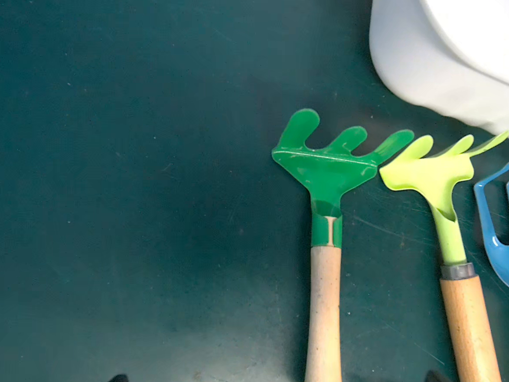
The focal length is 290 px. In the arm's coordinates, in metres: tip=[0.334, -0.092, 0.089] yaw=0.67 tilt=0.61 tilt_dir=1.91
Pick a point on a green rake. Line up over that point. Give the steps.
Green rake: at (326, 174)
Spot straight below the gripper: (248, 307)
Gap right in the image ≈ 0.048 m
Gap up in the image ≈ 0.075 m
Image right, in the arm's axes = (cos(yaw), sin(yaw)) = (cos(0.67), sin(0.67)) = (0.784, 0.621)
Image up, in the arm's axes = (-sin(yaw), cos(yaw)) = (-0.621, 0.784)
Move = gap right * image right + gap up * image up = 0.048 * (0.784, 0.621) + 0.075 * (-0.621, 0.784) = (-0.009, 0.089) m
Target = tip + move = (0.334, -0.092) + (-0.009, 0.089) = (0.325, -0.003) m
Distance to move = sqrt((-0.009)^2 + 0.089^2) = 0.089 m
Already lined up (within 0.02 m)? 0.089 >= 0.02, so no
